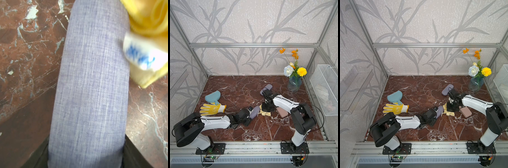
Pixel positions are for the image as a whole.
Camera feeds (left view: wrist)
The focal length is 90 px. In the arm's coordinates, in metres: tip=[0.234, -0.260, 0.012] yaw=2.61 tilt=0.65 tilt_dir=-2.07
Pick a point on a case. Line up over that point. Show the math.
Case: pixel (91, 87)
Spot straight below the gripper: (87, 134)
Error right in the picture: about 0.003 m
Error up in the picture: about 0.042 m
Picture right, in the arm's axes = (cos(yaw), sin(yaw)) = (cos(2.61), sin(2.61)) = (-0.862, 0.507)
Picture up, in the arm's axes = (-sin(yaw), cos(yaw)) = (-0.507, -0.862)
Move = error right * picture right + error up * picture up = 0.003 * (-0.862, 0.507) + 0.042 * (-0.507, -0.862) = (-0.024, -0.035) m
New position = tip + move = (0.234, -0.260) + (-0.024, -0.035) = (0.210, -0.295) m
Length of the move = sqrt((-0.024)^2 + (-0.035)^2) = 0.042 m
Lined up before the move (within 0.02 m)? 0.042 >= 0.02, so no
